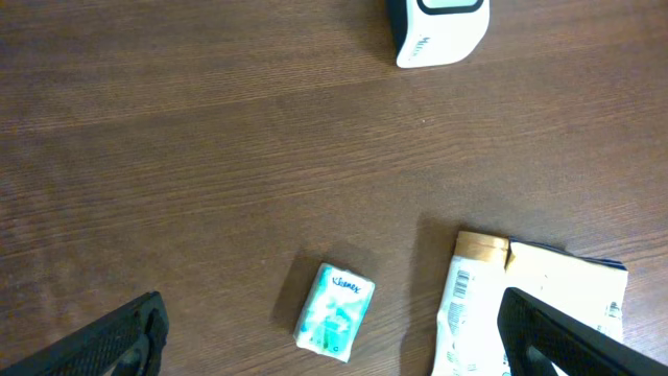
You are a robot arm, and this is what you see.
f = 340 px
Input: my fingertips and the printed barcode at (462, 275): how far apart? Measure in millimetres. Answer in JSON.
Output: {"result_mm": 276}
